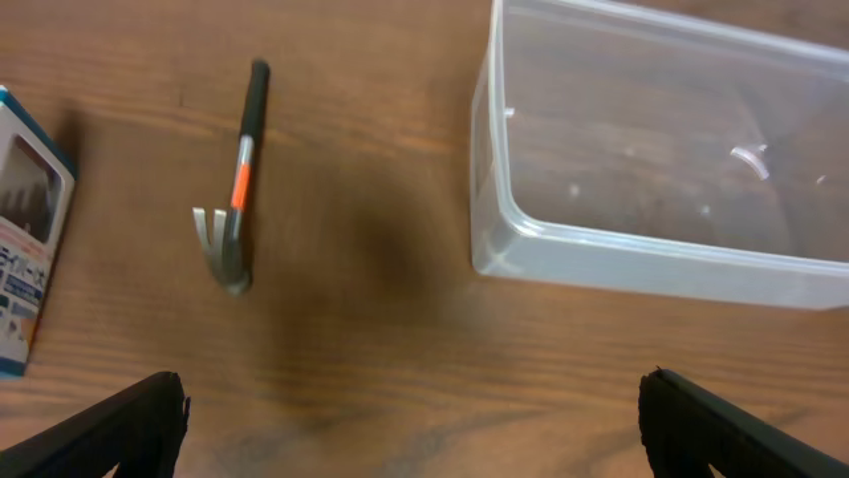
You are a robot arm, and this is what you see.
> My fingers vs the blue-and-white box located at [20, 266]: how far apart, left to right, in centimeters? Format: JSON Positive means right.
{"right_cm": -21.8}
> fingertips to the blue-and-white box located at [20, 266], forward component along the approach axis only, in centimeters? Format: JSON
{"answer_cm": 12.8}
